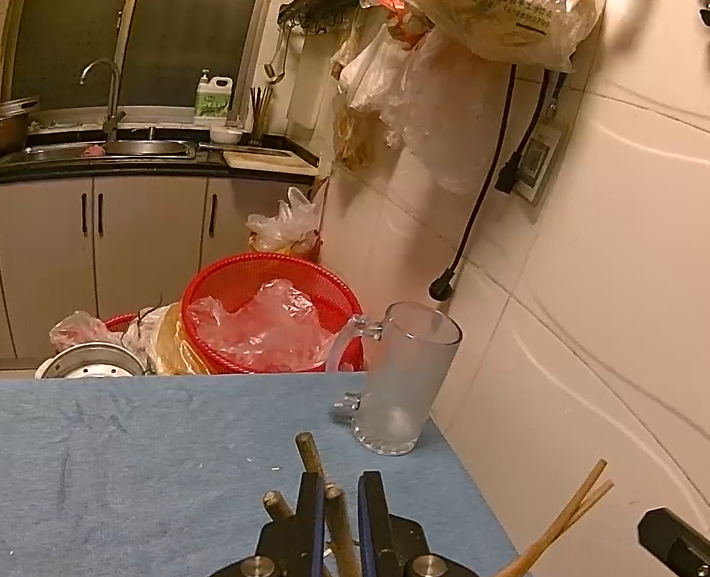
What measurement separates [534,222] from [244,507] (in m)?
0.474

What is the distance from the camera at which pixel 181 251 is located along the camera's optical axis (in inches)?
51.90

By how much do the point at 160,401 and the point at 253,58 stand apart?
163.5 cm

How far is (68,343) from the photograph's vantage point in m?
0.706

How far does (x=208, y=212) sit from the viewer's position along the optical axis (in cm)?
129.4

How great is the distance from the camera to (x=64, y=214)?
1.110 m

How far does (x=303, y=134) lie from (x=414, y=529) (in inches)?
61.34

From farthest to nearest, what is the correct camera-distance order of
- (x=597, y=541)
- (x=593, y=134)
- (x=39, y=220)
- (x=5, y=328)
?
(x=5, y=328) > (x=39, y=220) > (x=593, y=134) > (x=597, y=541)

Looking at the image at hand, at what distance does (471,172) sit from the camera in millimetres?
584

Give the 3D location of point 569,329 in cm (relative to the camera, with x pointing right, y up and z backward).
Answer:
(25.3, -3.9, -46.0)

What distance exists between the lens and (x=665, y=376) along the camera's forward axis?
333mm

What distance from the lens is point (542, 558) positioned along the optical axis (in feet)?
1.394

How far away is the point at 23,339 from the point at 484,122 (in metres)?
1.579

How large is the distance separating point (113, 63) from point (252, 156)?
857 millimetres

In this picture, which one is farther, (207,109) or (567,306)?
(207,109)

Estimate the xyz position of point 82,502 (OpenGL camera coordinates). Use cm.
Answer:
(-23.7, -17.3, -27.9)

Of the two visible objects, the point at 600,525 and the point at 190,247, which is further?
the point at 190,247

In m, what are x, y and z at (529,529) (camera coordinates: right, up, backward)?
(0.233, -0.299, -0.456)

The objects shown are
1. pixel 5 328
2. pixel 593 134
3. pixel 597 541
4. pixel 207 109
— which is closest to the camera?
pixel 597 541

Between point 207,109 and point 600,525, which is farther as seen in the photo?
point 207,109

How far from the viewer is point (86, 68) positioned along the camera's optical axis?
136.6 centimetres

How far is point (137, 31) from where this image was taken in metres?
1.429

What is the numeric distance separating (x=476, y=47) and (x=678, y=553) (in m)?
0.533
